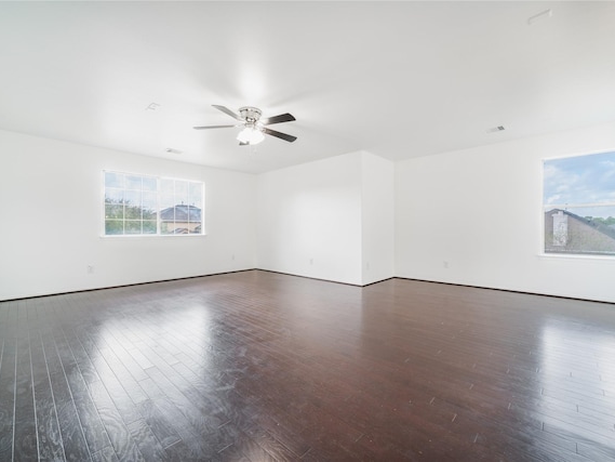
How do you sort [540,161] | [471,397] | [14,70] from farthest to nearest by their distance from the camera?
1. [540,161]
2. [14,70]
3. [471,397]

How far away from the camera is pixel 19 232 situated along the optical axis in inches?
181

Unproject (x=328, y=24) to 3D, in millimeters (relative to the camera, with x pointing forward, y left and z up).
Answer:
(2044, -166, 1584)

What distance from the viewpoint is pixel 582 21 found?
1.90 metres

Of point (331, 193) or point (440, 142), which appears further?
point (331, 193)

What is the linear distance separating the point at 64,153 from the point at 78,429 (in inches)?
201

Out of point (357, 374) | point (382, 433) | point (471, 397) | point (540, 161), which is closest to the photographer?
point (382, 433)

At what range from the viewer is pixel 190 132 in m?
4.36

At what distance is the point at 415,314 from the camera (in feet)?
11.7

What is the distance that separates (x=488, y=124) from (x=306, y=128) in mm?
2751

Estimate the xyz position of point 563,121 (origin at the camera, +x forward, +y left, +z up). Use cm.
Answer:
(373, -379, 161)

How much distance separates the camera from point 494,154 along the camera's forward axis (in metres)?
4.78

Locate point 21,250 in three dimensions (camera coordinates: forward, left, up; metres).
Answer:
(4.61, 4.61, -0.31)

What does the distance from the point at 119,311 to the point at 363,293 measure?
374cm

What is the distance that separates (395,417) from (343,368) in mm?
642

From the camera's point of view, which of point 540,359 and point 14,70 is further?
point 14,70

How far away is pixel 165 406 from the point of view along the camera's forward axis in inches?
72.0

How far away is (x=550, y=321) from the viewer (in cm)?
310

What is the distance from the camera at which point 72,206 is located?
506 centimetres

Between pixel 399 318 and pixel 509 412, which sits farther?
pixel 399 318

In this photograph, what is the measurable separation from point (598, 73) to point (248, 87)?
358 cm

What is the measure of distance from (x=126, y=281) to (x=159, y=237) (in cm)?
107

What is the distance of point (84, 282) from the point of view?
5162 millimetres
